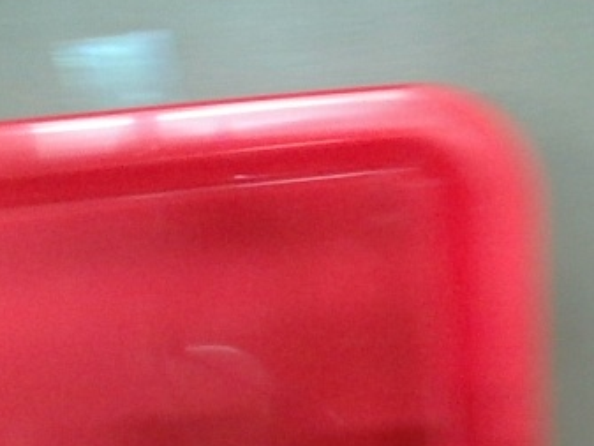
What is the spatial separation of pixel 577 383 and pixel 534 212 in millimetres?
65

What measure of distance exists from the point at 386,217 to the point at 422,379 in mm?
57

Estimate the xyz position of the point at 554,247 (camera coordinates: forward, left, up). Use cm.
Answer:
(22.3, -8.6, -0.8)

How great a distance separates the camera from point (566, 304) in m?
0.226

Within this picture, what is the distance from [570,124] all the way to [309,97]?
9.1cm

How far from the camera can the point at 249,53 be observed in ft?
0.679

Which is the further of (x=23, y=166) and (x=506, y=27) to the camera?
(x=506, y=27)

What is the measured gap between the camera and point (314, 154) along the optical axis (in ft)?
0.659

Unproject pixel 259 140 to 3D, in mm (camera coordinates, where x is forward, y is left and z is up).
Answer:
(184, 9, 21)

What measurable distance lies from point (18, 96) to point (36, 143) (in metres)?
0.031

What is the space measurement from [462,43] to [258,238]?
8.6 cm

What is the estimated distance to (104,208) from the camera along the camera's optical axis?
0.209 metres

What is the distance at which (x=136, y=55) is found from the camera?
0.670ft

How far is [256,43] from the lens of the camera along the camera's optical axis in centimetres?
20.7

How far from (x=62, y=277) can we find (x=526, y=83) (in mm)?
154

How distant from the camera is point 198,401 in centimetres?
22.0

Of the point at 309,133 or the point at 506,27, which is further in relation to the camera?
the point at 506,27

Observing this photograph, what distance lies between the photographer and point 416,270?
21.8 cm

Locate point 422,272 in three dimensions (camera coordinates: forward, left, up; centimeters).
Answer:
(21.9, -4.1, -1.6)

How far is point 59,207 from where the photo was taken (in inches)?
8.16

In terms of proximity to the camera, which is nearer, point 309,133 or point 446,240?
point 309,133
